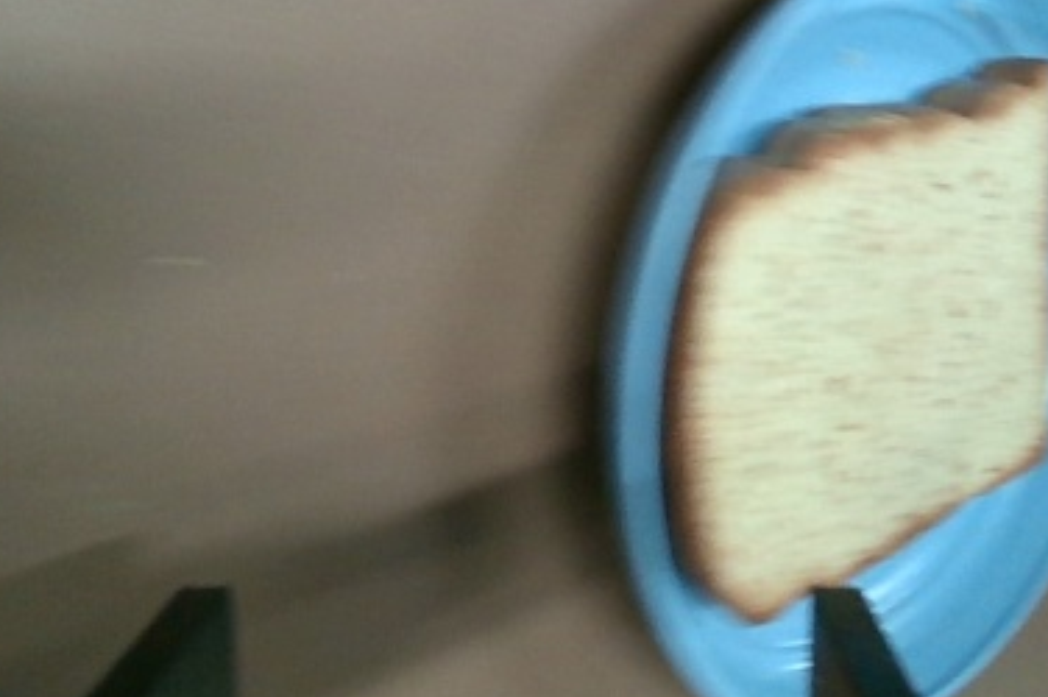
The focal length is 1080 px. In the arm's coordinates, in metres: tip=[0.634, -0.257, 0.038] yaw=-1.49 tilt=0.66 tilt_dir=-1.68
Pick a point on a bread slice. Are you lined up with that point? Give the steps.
Bread slice: pixel (865, 322)
Spot straight below the gripper: (379, 504)
Offset right in the image ≈ 0.106 m
Offset up in the image ≈ 0.020 m
Image right, in the arm's axes = (cos(yaw), sin(yaw)) = (cos(-1.49), sin(-1.49)) = (0.081, -0.997)
Image up, in the arm's axes = (-sin(yaw), cos(yaw)) = (0.997, 0.081)
Move = offset right × image right + offset up × image up = 0.106 × (0.081, -0.997) + 0.020 × (0.997, 0.081) = (0.029, -0.104) m
Goal = tip + move = (0.634, -0.257) + (0.029, -0.104) = (0.663, -0.361) m
Distance to move = √(0.029² + (-0.104)²) = 0.108 m
Lined up (within 0.02 m)? 0.108 ≥ 0.02, so no
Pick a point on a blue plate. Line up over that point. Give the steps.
Blue plate: pixel (926, 1)
Spot straight below the gripper: (379, 504)
Offset right in the image ≈ 0.152 m
Offset up in the image ≈ 0.088 m
Image right, in the arm's axes = (cos(yaw), sin(yaw)) = (cos(-1.49), sin(-1.49)) = (0.081, -0.997)
Image up, in the arm's axes = (-sin(yaw), cos(yaw)) = (0.997, 0.081)
Move = offset right × image right + offset up × image up = 0.152 × (0.081, -0.997) + 0.088 × (0.997, 0.081) = (0.100, -0.144) m
Goal = tip + move = (0.634, -0.257) + (0.100, -0.144) = (0.734, -0.401) m
Distance to move = √(0.100² + (-0.144)²) = 0.175 m
Already lined up (within 0.02 m)? 0.175 ≥ 0.02, so no
